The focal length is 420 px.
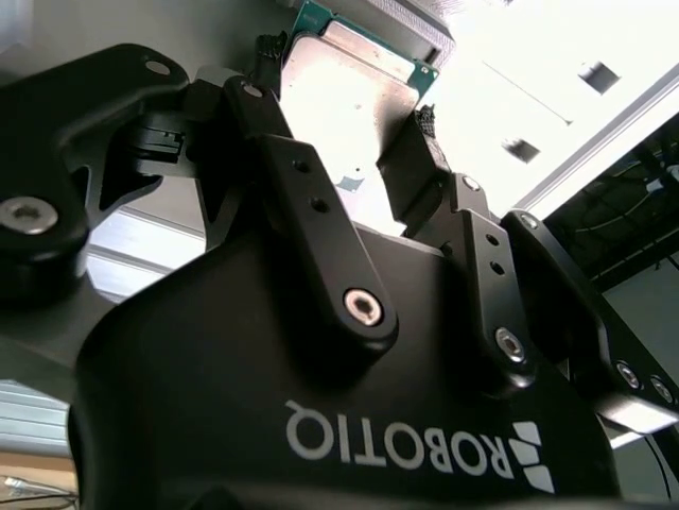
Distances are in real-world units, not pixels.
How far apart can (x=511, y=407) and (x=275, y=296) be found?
0.161 ft

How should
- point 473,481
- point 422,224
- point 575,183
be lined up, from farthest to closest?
point 575,183 → point 422,224 → point 473,481

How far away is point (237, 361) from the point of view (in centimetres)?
6.4

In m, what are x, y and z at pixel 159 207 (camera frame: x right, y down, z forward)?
(-0.089, -0.023, 0.210)

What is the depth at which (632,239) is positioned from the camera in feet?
4.443

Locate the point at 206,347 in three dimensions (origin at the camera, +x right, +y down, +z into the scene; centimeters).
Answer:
(-2.0, 1.4, 6.4)

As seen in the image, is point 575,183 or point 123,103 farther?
point 575,183

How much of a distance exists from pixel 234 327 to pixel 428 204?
0.286ft

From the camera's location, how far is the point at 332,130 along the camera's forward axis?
15.6cm

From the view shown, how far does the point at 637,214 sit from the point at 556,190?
1386 millimetres

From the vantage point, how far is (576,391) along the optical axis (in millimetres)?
95

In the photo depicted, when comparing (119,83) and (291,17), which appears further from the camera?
(291,17)

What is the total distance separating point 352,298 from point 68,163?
0.059 meters

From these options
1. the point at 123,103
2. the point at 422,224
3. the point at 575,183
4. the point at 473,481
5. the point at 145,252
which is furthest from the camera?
the point at 145,252

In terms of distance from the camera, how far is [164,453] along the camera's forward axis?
0.052m

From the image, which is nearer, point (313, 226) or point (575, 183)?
point (313, 226)

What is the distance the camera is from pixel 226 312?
0.069 metres

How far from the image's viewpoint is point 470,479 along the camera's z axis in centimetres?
6.6

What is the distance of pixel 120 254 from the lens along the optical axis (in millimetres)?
236

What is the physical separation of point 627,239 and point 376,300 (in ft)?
5.280

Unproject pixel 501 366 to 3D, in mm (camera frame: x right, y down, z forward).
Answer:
(29, 20, 75)

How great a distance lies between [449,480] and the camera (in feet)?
0.210

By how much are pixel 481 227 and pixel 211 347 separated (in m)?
0.074
